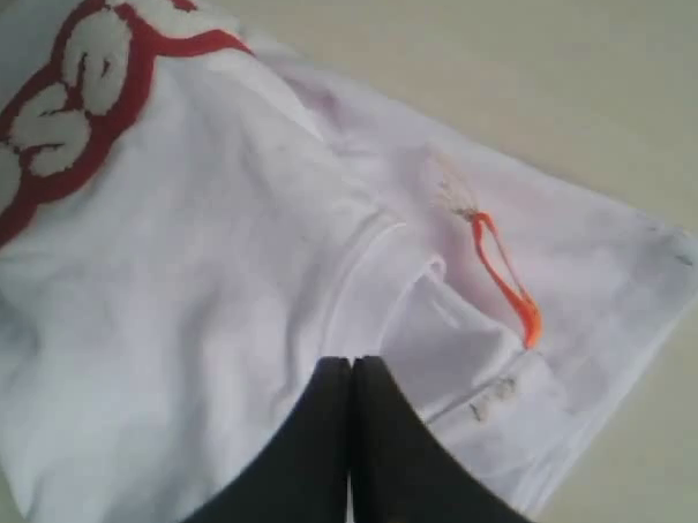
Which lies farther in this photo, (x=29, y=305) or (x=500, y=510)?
(x=29, y=305)

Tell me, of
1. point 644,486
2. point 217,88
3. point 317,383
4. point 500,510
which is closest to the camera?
point 500,510

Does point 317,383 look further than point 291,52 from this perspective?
No

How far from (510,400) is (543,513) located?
0.134 ft

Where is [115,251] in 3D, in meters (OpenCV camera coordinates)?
(-0.093, -0.004, 0.228)

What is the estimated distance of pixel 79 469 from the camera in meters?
0.22

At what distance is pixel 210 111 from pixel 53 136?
2.70 inches

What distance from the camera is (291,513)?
0.216ft

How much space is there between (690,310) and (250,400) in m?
0.17

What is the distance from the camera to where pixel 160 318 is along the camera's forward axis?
0.23 meters

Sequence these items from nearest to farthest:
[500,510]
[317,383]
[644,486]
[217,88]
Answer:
[500,510]
[317,383]
[644,486]
[217,88]

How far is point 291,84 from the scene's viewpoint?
0.850 feet

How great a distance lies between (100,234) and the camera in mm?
228

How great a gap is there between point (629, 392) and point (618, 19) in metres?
0.16

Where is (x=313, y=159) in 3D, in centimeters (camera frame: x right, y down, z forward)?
(-1.5, -4.3, 23.7)

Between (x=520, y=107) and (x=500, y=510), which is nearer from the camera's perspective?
(x=500, y=510)

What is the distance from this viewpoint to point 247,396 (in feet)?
0.72

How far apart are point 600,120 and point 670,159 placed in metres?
0.03

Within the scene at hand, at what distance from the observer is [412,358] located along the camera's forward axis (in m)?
0.23

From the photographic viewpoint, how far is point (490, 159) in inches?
9.55

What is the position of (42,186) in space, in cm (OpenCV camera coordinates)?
(-12.7, -3.1, 23.7)

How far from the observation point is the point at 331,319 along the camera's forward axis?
220 mm

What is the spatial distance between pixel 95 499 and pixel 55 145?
0.471 ft
